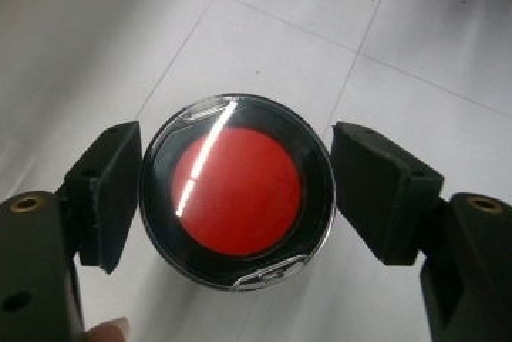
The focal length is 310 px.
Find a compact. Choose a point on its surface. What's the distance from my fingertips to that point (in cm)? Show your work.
Where the fingertips would meet: at (229, 157), depth ≈ 10.8 cm
Compact: at (238, 188), depth ≈ 8.9 cm
Forward = object depth - fingertip depth = 8.9 - 10.8 = -1.9 cm
Right of the fingertips ≈ 0.2 cm
Down from the fingertips ≈ 1.0 cm
Total distance = sqrt(forward^2 + right^2 + down^2) = sqrt((-1.9)^2 + 0.2^2 + 1.0^2) = 2.2 cm
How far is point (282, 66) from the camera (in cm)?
17.7
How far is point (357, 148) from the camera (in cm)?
9.0
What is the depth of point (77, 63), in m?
0.172
